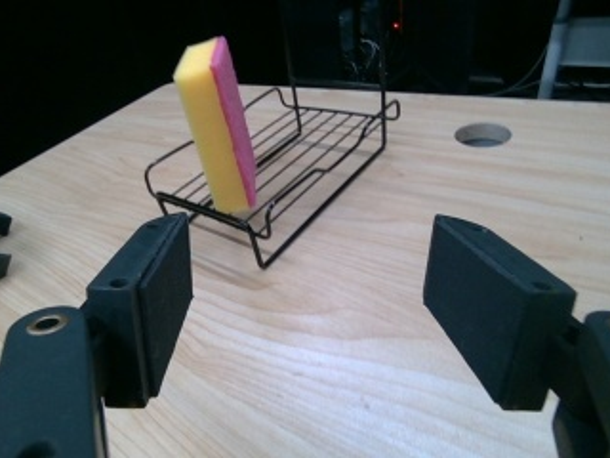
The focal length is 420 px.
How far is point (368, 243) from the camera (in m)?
0.311
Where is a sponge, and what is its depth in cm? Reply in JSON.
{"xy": [204, 77], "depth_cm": 25.0}
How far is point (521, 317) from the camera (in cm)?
7.0
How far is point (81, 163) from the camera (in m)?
0.542
